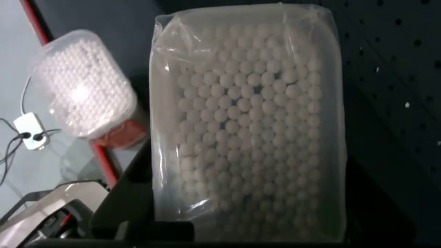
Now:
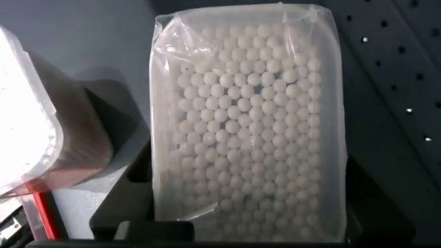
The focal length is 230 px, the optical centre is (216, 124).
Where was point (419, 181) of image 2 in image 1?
[375, 126]
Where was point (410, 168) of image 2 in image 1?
[367, 117]
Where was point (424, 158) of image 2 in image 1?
[376, 109]
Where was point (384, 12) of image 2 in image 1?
[335, 10]
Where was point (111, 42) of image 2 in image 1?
[141, 49]
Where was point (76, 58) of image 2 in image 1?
[118, 62]
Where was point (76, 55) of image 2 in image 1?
[117, 60]
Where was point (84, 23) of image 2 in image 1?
[120, 37]
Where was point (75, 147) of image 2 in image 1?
[138, 107]
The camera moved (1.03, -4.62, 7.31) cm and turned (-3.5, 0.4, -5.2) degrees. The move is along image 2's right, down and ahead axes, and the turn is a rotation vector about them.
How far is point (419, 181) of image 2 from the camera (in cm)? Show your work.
In image 1: (375, 126)
Lens distortion: small
Without the rotation = (375, 126) rotated by (3.5, -0.4, 5.2) degrees = (372, 126)
Parallax in y = 126 - 181 = -55 px
Pixels from centre = 126 - 124 = 2 px
Depth = (focal length · move down - pixels from centre · move ahead) / parallax = (230 · (-4.62) - 2 · 7.31) / (-55) = (-1062.6 - 14.62) / (-55) = -1077.22 / (-55) = 19.6 cm
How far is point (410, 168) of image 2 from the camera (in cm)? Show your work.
In image 1: (367, 117)
Lens distortion: small
Without the rotation = (367, 117) rotated by (3.5, -0.4, 5.2) degrees = (366, 117)
Parallax in y = 117 - 168 = -51 px
Pixels from centre = 117 - 124 = -7 px
Depth = (focal length · move down - pixels from centre · move ahead) / parallax = (230 · (-4.62) - (-7) · 7.31) / (-51) = (-1062.6 - (-51.17)) / (-51) = -1011.43 / (-51) = 19.8 cm
